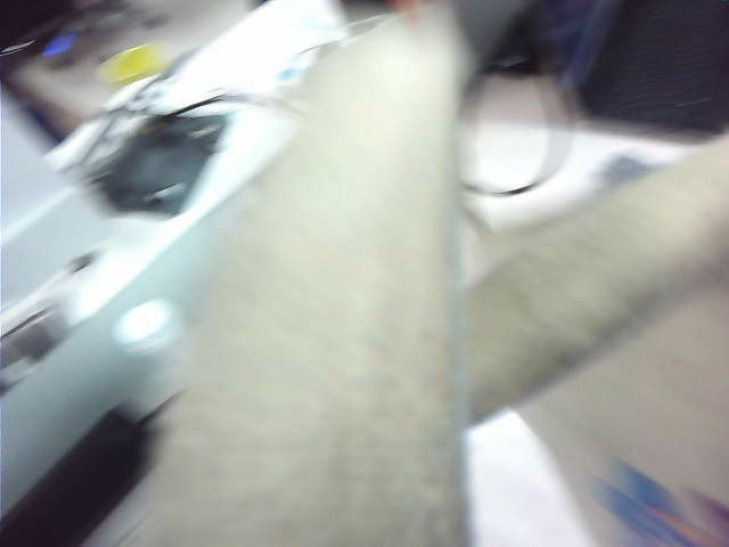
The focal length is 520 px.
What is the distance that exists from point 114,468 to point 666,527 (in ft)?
1.794

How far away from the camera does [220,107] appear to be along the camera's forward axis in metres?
0.926

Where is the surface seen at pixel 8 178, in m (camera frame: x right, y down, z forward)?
(-0.378, -0.100, 0.536)

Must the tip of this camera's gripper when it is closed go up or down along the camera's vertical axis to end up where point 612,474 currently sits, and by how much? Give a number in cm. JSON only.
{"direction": "down", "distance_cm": 14.3}

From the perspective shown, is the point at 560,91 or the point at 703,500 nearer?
the point at 703,500

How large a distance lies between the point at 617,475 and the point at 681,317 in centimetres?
18.5

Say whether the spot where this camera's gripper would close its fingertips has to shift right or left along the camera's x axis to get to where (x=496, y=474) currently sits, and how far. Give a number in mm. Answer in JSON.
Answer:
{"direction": "right", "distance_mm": 125}

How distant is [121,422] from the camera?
554 millimetres

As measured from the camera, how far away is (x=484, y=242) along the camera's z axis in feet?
2.173

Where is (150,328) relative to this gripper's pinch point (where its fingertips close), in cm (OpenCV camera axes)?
(-18.2, 0.8, 35.0)

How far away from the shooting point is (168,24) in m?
3.136

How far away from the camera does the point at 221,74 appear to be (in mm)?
1026

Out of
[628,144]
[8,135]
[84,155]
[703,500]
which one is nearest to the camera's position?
[703,500]

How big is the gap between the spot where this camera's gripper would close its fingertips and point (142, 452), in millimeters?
580

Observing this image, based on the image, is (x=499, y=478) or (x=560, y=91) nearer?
(x=499, y=478)

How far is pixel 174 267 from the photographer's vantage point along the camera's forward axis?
22.39 inches

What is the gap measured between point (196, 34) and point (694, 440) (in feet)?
10.487

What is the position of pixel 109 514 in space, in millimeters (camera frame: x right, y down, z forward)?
(-294, 267, 578)

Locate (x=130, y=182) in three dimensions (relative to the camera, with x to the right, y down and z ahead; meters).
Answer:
(-0.371, -0.140, 0.790)

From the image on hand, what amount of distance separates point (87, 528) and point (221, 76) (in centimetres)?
80.8

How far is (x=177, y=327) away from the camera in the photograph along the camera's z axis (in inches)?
18.44

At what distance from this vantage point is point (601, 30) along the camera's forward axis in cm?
79.4

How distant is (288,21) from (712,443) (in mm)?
1058

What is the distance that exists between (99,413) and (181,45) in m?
2.877

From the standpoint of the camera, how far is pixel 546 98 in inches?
31.24

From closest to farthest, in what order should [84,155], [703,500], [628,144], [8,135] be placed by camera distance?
[703,500] → [8,135] → [628,144] → [84,155]

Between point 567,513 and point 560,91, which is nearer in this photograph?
point 567,513
